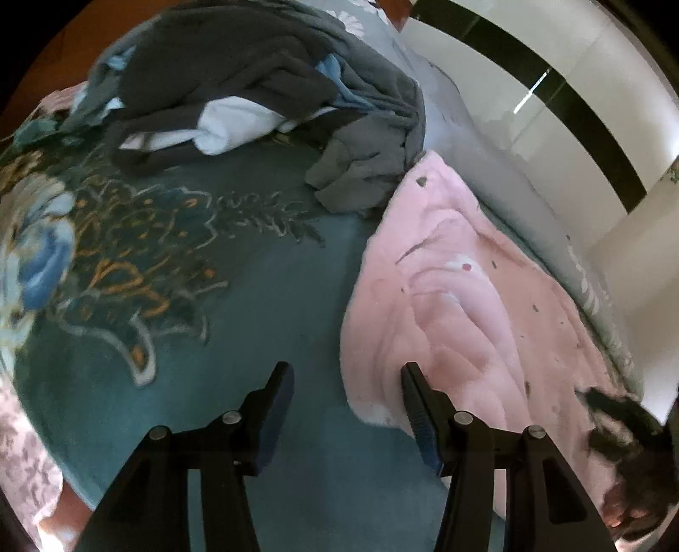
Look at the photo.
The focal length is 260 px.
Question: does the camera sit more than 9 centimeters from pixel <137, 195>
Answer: Yep

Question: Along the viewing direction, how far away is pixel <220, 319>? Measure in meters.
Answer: 0.142

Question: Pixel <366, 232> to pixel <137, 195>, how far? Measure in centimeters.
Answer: 20.8

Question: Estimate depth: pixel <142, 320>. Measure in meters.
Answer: 0.118

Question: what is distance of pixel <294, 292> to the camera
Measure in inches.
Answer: 6.8

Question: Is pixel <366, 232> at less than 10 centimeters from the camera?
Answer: Nope

